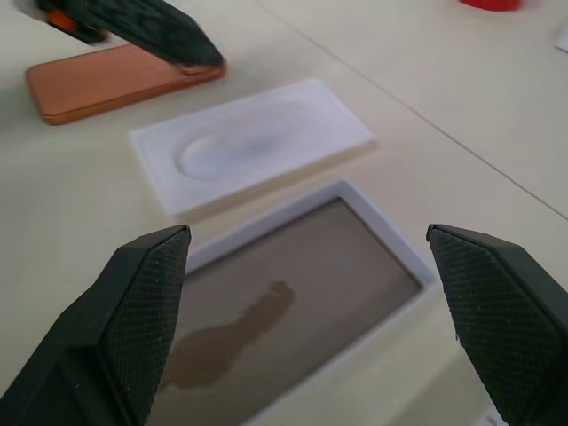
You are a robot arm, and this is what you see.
### Measure the shallow white box at (200,157) for me, longest side. Report lengths in millimeters. Roughly is fine.
roughly 174 millimeters

### Depth of the shallow white box at (200,157) from the viewer? Report lengths in millimeters. Roughly is fine.
roughly 263 millimeters

